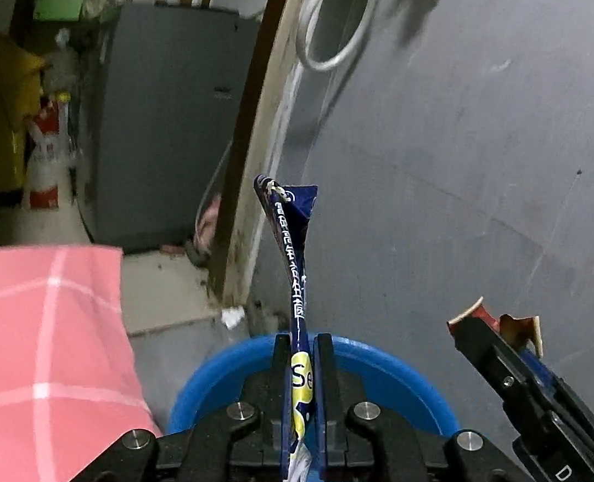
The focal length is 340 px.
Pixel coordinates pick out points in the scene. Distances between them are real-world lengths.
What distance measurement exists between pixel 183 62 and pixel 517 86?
88.4 cm

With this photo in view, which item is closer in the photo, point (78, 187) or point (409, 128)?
point (409, 128)

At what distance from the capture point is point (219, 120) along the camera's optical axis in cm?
107.0

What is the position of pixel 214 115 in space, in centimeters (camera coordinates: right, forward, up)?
(-27.3, 104.8, 42.1)

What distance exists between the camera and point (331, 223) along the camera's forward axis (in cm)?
81.6

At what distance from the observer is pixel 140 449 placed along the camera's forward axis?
5.9 cm

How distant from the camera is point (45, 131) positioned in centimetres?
108.1

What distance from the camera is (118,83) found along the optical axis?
0.78 meters

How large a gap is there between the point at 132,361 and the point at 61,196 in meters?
1.46

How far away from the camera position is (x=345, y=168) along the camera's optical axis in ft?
2.52

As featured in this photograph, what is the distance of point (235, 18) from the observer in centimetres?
90.5

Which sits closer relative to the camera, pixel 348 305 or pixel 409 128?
pixel 409 128

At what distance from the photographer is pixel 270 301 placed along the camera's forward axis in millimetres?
1021

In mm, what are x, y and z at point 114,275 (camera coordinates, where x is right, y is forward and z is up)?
(-158, 261, -28)

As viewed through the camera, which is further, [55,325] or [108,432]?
[55,325]

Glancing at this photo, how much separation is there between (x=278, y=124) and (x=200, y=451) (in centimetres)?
78.0

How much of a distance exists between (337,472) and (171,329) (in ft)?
2.97

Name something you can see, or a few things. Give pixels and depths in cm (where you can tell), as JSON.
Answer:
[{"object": "blue plastic basin", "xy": [406, 382], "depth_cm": 33.1}, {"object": "grey plastered wall", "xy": [516, 162], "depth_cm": 46.3}, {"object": "bench", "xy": [39, 344], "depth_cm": 15.2}, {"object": "flat blue snack wrapper", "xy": [293, 272]}]
